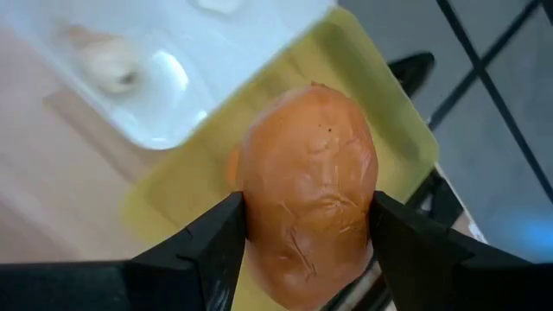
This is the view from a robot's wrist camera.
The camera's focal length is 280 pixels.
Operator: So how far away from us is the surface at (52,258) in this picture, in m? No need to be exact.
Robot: roughly 0.23 m
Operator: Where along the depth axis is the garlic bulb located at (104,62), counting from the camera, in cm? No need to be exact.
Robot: roughly 24 cm
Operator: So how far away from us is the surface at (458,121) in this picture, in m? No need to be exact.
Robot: roughly 1.41 m
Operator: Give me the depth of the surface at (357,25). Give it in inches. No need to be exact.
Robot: roughly 10 in
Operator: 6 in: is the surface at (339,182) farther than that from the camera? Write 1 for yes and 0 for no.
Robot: 0
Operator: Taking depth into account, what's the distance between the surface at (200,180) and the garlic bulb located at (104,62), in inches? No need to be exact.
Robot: roughly 5 in
